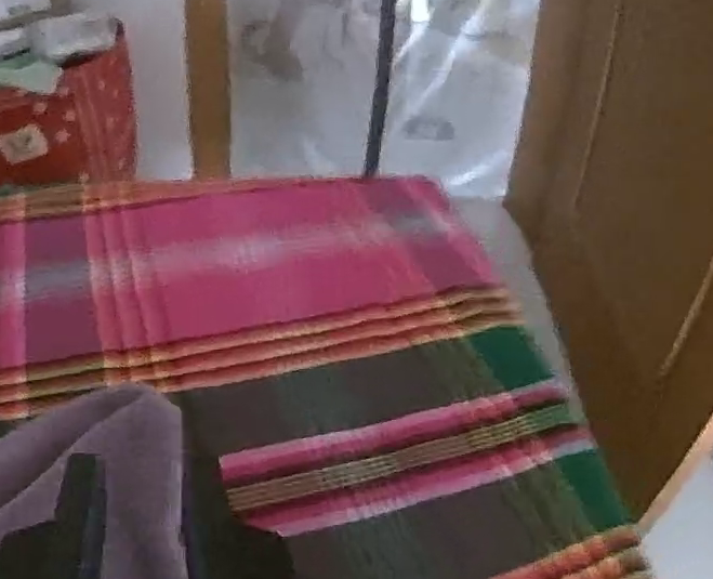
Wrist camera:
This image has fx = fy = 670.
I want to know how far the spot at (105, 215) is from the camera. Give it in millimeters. Somewhere near 352 mm.
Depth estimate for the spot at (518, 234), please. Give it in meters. Close to 1.759 m.
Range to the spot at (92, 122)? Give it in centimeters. Somewhere near 97.1 cm.
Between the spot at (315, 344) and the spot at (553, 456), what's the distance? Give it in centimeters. I'd say 11.4 cm.
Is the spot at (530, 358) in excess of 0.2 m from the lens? yes
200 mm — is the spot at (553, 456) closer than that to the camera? no
